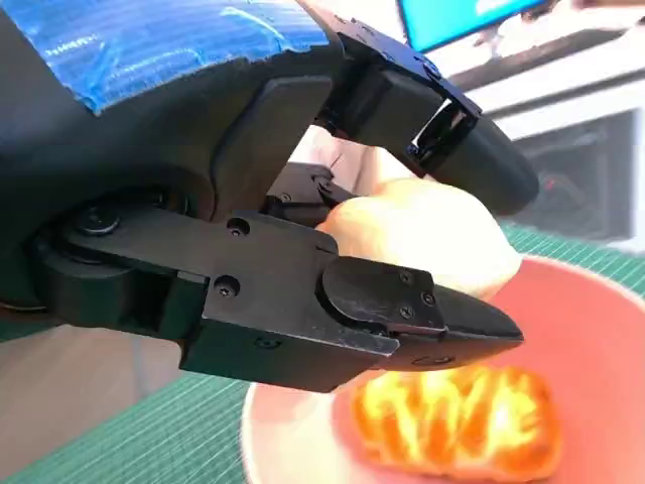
Question: Locate the glazed bread and estimate the distance from the camera (cm).
Answer: <458, 430>, 19 cm

Question: How far does the camera sit from point <506, 393> in cm? No need to be exact. Answer in a sentence.
Answer: Its depth is about 20 cm.

